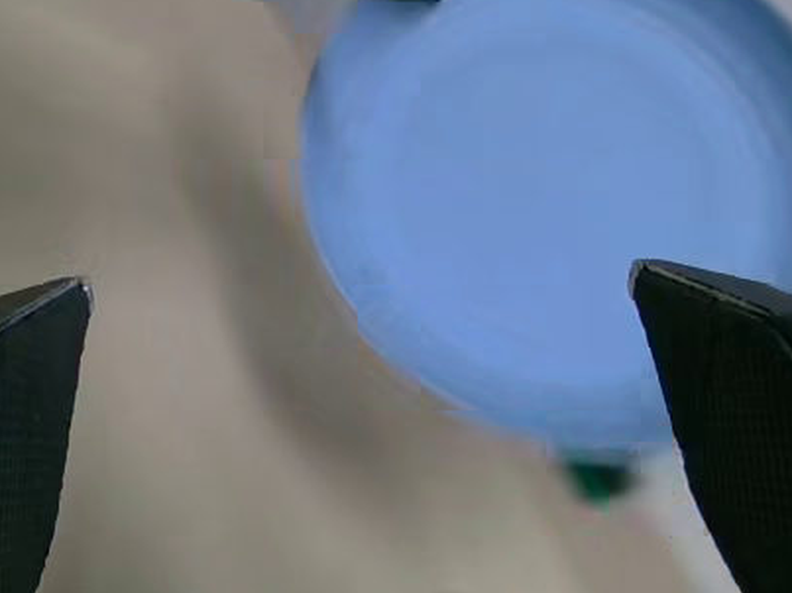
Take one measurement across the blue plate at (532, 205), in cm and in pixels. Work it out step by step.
Actual span ≈ 20.1 cm
Endpoints: (364, 336), (778, 14)
Span in pixels = √((778 - 364)² + (336 - 14)²) = 524 px
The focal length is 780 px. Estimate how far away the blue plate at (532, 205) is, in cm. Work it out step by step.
Distance from the camera = focal length · actual span / span in pixels = 780 · 20.1 / 524 = 29.9 cm
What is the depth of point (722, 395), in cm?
8.1
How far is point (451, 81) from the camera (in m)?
0.327
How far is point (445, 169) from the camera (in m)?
0.319
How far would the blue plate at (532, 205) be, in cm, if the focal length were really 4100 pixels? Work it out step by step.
Distance from the camera = focal length · actual span / span in pixels = 4100 · 20.1 / 524 = 157.3 cm
